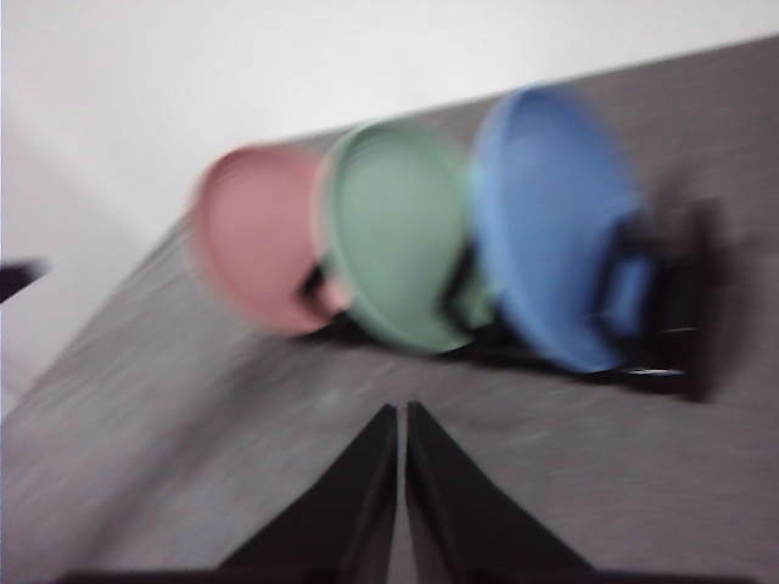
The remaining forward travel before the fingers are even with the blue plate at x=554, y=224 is 281 mm.
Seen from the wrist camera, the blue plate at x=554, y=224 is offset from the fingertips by 111 mm right.
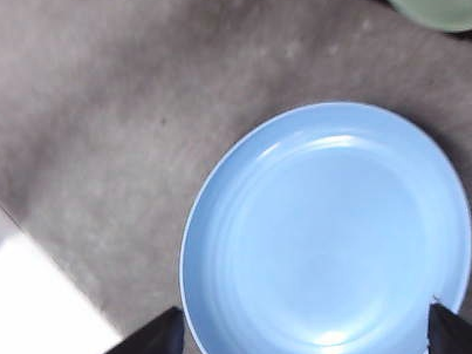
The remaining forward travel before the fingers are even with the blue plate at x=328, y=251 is 211 mm.
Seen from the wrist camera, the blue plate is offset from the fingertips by 16 mm right.
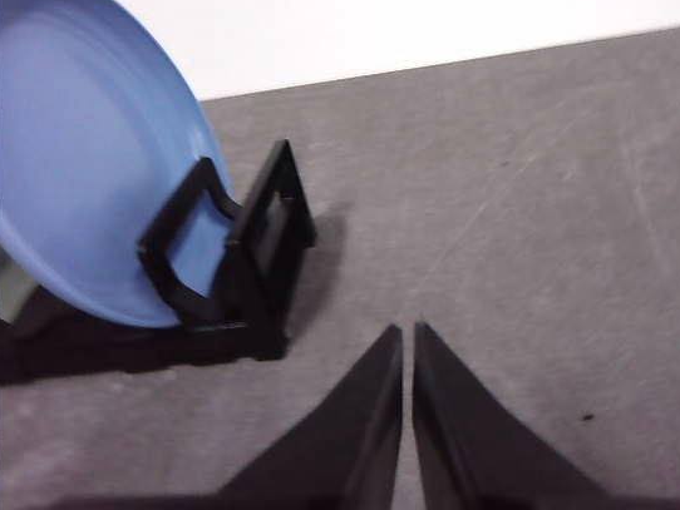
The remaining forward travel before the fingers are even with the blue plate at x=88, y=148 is 203 mm.
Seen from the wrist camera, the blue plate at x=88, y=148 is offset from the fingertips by 177 mm left.
